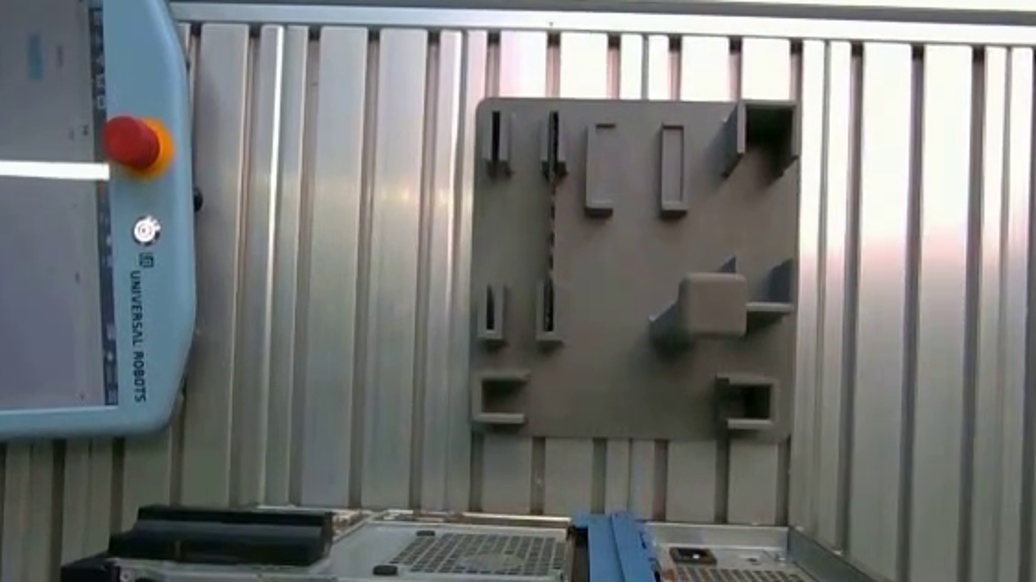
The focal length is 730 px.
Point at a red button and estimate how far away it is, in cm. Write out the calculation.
Pixel: (129, 140)
Opposite edges: (132, 118), (132, 170)
Span in pixels = 170 - 118 = 52 px
Real span: about 2.9 cm
Distance from the camera = focal length * real span / span in pixels = 730 * 2.9 / 52 = 40.7 cm
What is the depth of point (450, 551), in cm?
35.7
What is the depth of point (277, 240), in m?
0.475
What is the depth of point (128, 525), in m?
0.475
